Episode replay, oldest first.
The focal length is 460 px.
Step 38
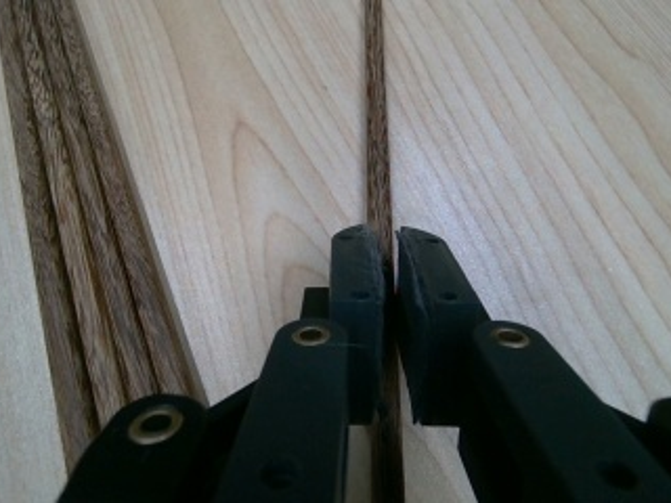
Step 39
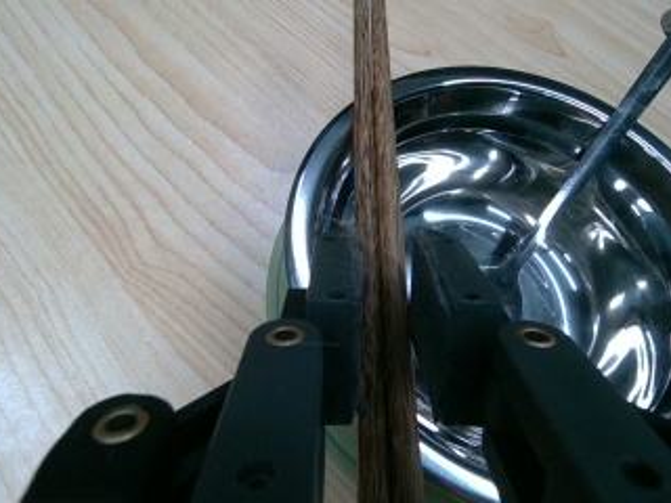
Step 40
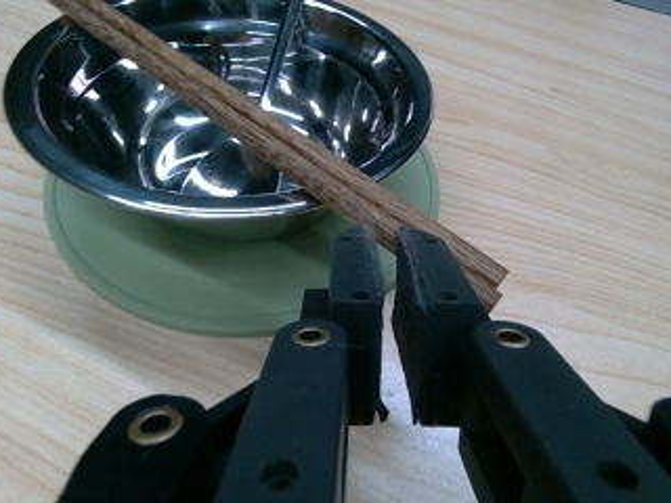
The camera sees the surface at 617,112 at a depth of 261 mm.
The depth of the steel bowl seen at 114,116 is 173 mm.
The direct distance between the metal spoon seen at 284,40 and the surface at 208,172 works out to 65 mm.
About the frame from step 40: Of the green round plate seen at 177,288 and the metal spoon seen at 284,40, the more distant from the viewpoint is the metal spoon.
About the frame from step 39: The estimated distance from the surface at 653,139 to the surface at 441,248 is 109 mm.
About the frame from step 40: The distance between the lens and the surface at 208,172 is 179 mm.
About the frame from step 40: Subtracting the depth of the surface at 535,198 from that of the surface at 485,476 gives -142 mm.
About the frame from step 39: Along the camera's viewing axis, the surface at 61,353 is 150 mm out.
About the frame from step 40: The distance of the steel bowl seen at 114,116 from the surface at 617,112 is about 265 mm.
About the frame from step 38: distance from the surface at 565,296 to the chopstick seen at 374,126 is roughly 69 mm
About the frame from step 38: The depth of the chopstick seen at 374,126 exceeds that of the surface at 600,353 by 24 mm.
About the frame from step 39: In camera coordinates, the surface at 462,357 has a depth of 74 mm.
